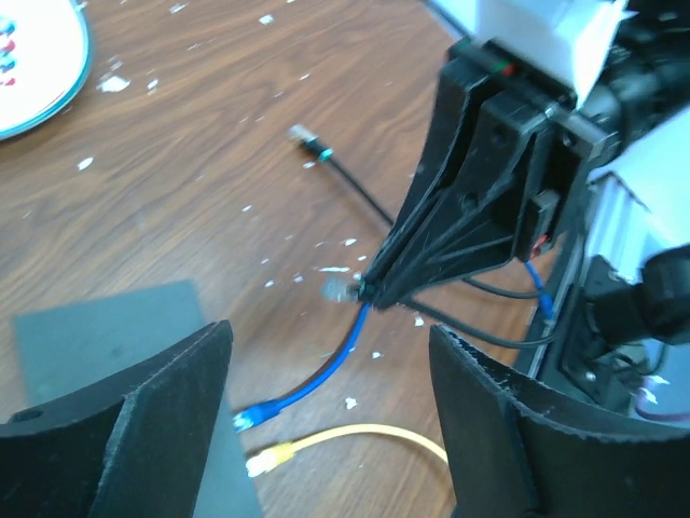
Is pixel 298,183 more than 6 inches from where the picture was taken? Yes
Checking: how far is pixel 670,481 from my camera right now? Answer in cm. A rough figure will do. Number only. 4
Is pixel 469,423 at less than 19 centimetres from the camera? Yes
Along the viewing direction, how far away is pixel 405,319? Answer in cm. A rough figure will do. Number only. 39
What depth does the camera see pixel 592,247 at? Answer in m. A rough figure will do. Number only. 0.57
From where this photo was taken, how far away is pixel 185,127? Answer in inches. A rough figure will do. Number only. 14
